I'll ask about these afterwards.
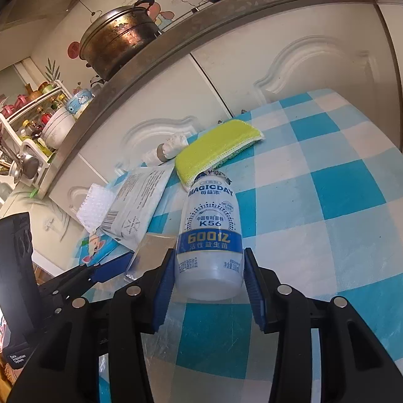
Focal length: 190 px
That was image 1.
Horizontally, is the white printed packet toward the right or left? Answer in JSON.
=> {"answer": "left"}
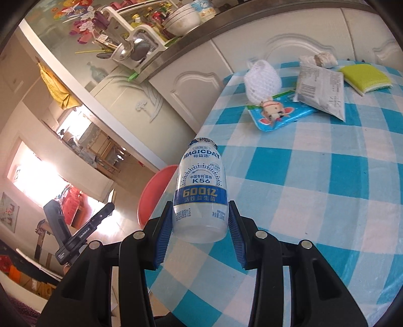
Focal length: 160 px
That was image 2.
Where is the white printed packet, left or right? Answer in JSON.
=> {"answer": "right"}
